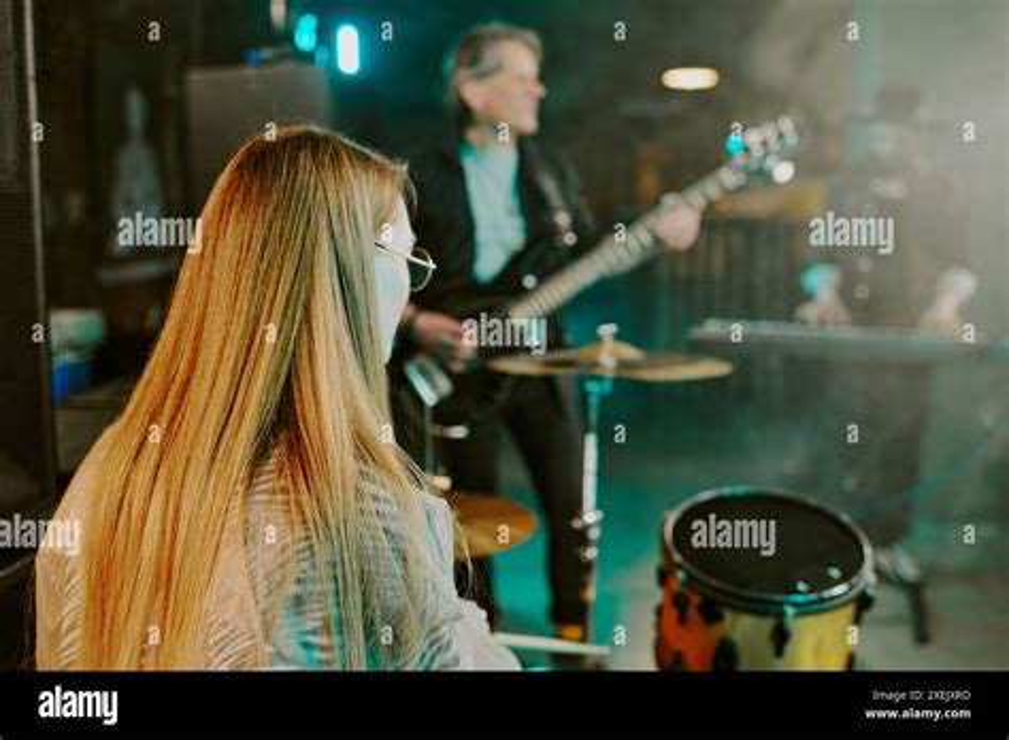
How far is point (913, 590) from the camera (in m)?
2.97
